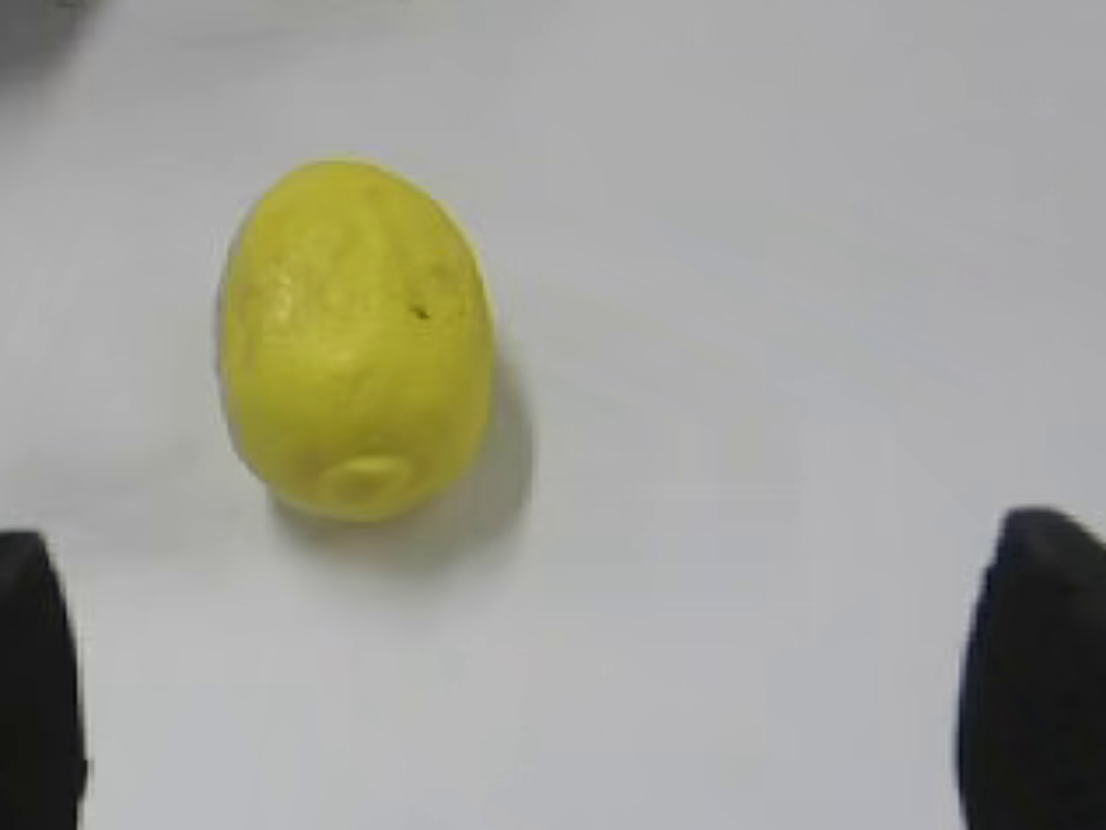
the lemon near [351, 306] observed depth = 345 mm.
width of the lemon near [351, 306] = 56 mm.
